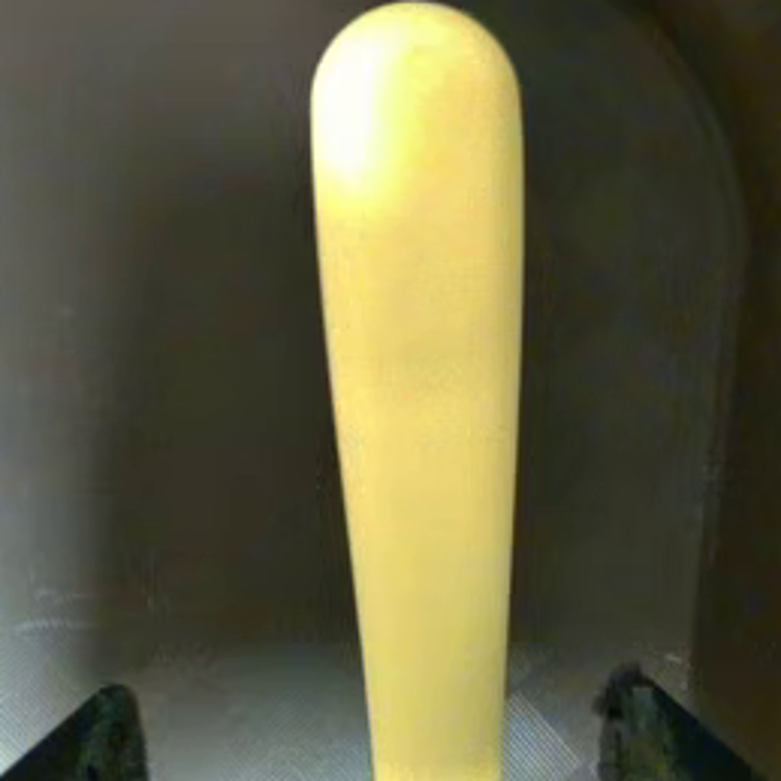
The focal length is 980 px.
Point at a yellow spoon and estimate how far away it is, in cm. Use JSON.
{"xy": [414, 91], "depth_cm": 9.9}
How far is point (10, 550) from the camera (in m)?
0.110
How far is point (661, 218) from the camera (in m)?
0.111
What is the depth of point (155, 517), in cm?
11.0
